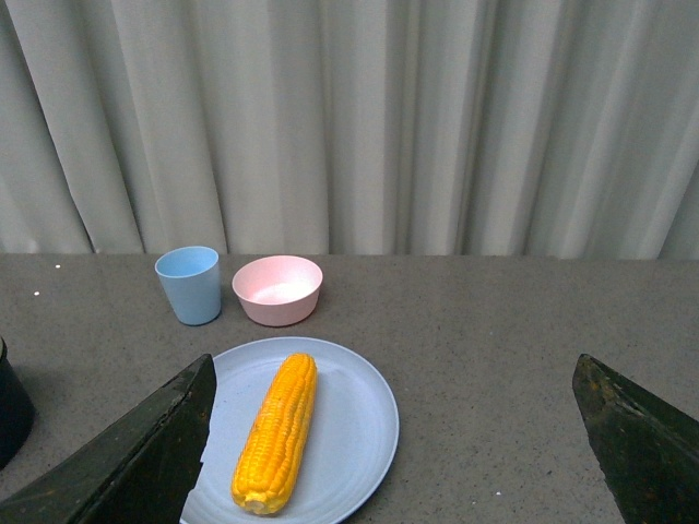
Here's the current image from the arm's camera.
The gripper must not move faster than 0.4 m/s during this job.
**Question:** The point at [415, 338] nearer to the lens than the pale curtain at [350, 121]?
**Answer:** yep

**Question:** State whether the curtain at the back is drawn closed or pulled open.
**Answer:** The curtain is drawn closed.

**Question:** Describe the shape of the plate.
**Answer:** Round and flat

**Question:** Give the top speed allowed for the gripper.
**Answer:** 0.4 m/s

**Question:** How far from the pale curtain at [350, 121] is the point at [424, 490] in millimetres? A rough figure will do. Number only.
**Answer:** 486

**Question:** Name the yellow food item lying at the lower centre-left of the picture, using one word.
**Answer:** Corn

